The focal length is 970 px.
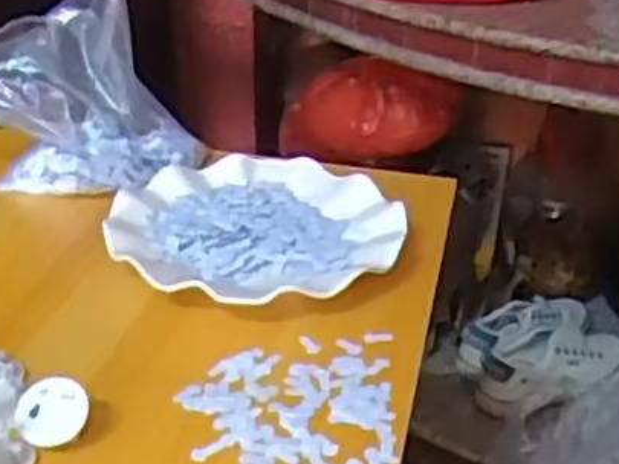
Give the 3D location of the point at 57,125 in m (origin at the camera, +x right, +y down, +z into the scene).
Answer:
(-0.173, -0.073, 0.683)

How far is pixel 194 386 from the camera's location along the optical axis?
0.492 meters

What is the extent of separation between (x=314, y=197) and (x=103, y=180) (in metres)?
0.148

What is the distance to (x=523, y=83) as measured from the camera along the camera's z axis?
951mm

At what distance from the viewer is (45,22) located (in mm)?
701

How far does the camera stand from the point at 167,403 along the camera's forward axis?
48.4 cm

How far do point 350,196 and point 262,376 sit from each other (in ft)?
0.642

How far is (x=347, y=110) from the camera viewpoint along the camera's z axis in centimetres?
116.9

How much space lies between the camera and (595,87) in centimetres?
90.7

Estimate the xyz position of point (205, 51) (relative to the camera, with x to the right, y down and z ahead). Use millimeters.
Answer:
(-136, -240, 1307)

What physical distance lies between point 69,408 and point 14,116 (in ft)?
0.979

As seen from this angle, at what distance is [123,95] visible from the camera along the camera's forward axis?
70.8 centimetres

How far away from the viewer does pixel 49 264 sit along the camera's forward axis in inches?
23.25

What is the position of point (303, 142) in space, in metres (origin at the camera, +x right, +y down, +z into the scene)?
(-0.006, -0.110, 1.203)

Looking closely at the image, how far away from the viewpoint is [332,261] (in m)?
0.601

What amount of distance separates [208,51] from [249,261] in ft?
2.507
